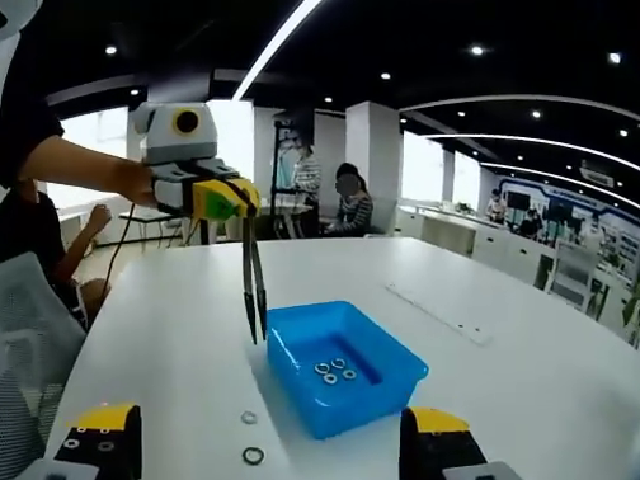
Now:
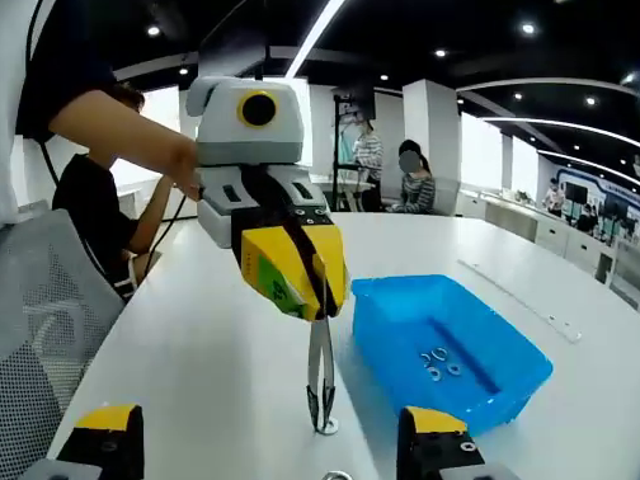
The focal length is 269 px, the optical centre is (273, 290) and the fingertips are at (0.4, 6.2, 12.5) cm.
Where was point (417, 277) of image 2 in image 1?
[320, 304]
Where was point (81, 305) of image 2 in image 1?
[38, 334]
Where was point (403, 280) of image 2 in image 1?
[306, 308]
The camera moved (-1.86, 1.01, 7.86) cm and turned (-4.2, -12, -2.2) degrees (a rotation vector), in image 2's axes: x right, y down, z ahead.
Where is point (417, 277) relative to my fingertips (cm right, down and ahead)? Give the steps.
Match in image 1: (320, 304)
Lens distortion: too large to triangulate
Estimated depth ≈ 24.6 cm
Right of the camera ≈ 14.7 cm
Down from the camera ≈ -1.3 cm
From the fingertips = (right, down, depth) - fingertips = (14.7, -1.3, 24.6) - (0.4, 6.2, 12.5) = (14.3, -7.5, 12.1) cm
Between the fingers? no
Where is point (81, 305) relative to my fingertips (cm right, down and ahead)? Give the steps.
Match in image 1: (38, 334)
Lens distortion: too large to triangulate
Estimated depth ≈ 25.8 cm
Right of the camera ≈ -22.6 cm
Down from the camera ≈ 1.8 cm
From the fingertips = (right, down, depth) - fingertips = (-22.6, 1.8, 25.8) - (0.4, 6.2, 12.5) = (-23.0, -4.4, 13.3) cm
Between the fingers? no
